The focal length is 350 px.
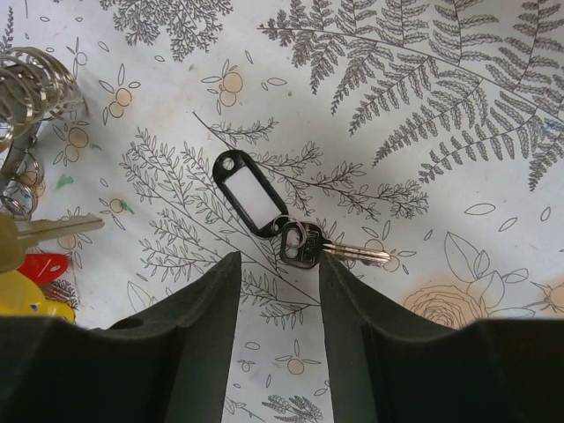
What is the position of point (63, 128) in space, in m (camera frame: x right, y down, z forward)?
(-0.122, -0.049, 0.191)

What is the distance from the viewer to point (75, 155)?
0.631 ft

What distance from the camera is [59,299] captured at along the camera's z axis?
210mm

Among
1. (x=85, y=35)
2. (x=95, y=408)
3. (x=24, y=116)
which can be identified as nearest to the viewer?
(x=95, y=408)

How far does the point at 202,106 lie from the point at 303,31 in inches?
2.35

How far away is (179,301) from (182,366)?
2.9 centimetres

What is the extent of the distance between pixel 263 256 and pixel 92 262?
0.10 meters

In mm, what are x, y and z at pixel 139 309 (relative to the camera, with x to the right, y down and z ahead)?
(-83, 55, 200)

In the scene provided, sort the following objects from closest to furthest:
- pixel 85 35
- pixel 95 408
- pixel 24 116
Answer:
pixel 95 408
pixel 24 116
pixel 85 35

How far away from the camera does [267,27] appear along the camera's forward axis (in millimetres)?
160

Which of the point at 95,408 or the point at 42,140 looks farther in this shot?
the point at 42,140

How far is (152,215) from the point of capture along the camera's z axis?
0.618 feet

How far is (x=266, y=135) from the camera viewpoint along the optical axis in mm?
168

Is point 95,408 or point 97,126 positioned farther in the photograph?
point 97,126

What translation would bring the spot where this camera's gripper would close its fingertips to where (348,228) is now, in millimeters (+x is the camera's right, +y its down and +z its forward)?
(33, -13, 17)

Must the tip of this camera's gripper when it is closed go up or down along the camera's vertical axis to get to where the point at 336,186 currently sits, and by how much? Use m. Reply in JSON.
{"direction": "up", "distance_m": 0.033}

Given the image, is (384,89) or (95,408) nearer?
(95,408)

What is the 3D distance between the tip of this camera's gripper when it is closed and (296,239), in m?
0.03

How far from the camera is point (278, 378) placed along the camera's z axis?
0.19 meters

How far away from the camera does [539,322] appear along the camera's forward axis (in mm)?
34

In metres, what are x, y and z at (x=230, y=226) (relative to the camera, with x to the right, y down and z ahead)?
(-0.027, 0.006, 0.179)

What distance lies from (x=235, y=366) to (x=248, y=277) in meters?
0.05

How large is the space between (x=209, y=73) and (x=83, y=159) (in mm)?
87

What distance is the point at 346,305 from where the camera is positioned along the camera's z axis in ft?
0.29

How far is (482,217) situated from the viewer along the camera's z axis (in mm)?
153

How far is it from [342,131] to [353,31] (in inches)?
1.72

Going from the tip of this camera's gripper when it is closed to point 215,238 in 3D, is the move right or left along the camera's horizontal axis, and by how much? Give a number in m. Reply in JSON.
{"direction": "left", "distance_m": 0.034}
